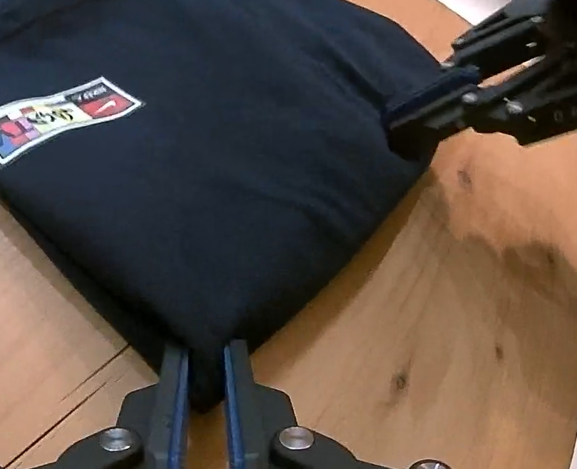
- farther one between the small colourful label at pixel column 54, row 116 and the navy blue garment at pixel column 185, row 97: navy blue garment
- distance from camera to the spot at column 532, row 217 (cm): 26.8
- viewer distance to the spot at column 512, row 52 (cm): 19.6
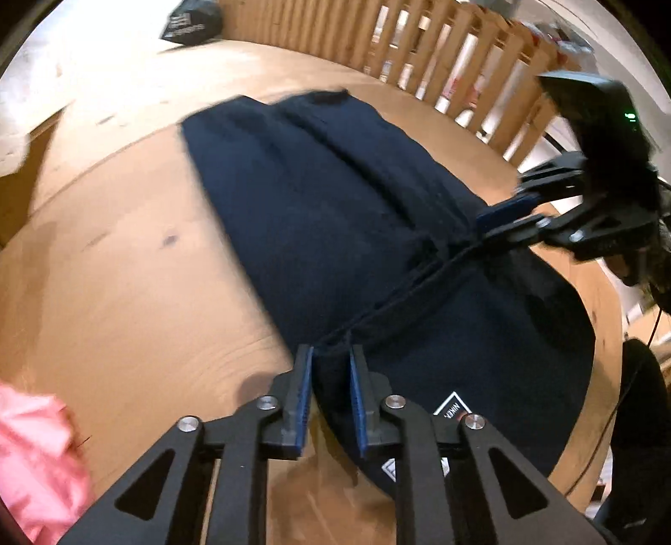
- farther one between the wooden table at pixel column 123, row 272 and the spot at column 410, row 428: wooden table at pixel column 123, row 272
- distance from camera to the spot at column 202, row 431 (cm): 6.1
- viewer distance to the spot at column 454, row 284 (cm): 16.9
